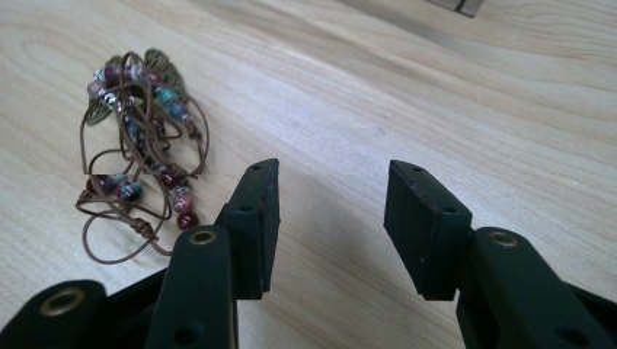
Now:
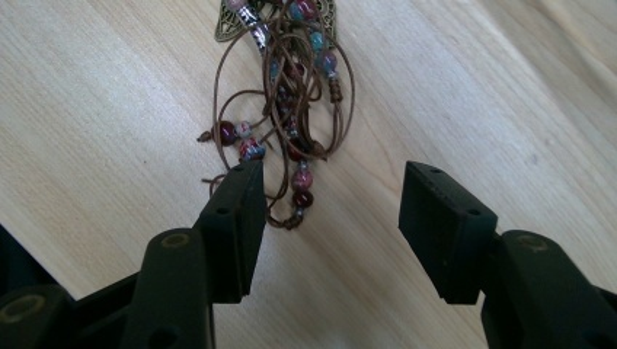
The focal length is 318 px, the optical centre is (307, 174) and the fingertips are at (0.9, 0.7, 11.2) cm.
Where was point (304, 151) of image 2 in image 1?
[175, 178]
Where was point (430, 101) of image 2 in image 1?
[277, 116]
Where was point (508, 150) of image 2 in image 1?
[357, 131]
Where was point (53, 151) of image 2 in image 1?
out of view
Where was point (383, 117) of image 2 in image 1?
[241, 139]
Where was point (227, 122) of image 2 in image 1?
[101, 175]
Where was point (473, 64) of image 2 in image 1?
[300, 82]
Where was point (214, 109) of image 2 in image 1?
[84, 167]
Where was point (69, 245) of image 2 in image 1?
out of view
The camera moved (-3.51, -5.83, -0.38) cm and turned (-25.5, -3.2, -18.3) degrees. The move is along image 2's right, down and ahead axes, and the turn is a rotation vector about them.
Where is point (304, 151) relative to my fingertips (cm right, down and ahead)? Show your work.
Same point in image 1: (175, 178)
Lens distortion: small
With the camera's turn undone = (175, 178) rotated by (25.5, 3.2, 18.3) degrees = (210, -15)
Shift in y = -15 − 151 = -166 px
Pixels from centre = -15 − 174 = -189 px
Depth = (focal length × move down − pixels from centre × move ahead) / shift = (318 × (-5.83) − (-189) × (-0.38)) / (-166) = (-1853.94 − 71.82) / (-166) = -1925.76 / (-166) = 11.6 cm
Right of the camera = (x − centre x) × depth / focal length = (304 − 307) × 11.6 / 318 = -0.1 cm
Down from the camera = (y − centre y) × depth / focal length = (151 − 174) × 11.6 / 318 = -0.8 cm
From the fingertips = (right, down, depth) − fingertips = (-0.1, -0.8, 11.6) − (0.9, 0.7, 11.2) = (-1.0, -1.5, 0.4) cm
Between the fingers? maybe
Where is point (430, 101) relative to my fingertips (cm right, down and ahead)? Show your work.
Same point in image 1: (277, 116)
Lens distortion: small
With the camera's turn undone = (277, 116) rotated by (25.5, 3.2, 18.3) degrees = (340, -58)
Shift in y = -58 − 101 = -159 px
Pixels from centre = -58 − 174 = -232 px
Depth = (focal length × move down − pixels from centre × move ahead) / shift = (318 × (-5.83) − (-232) × (-0.38)) / (-159) = (-1853.94 − 88.16) / (-159) = -1942.1 / (-159) = 12.2 cm
Right of the camera = (x − centre x) × depth / focal length = (430 − 307) × 12.2 / 318 = 4.7 cm
Down from the camera = (y − centre y) × depth / focal length = (101 − 174) × 12.2 / 318 = -2.8 cm
From the fingertips = (right, down, depth) − fingertips = (4.7, -2.8, 12.2) − (0.9, 0.7, 11.2) = (3.8, -3.5, 1.0) cm
Between the fingers? no
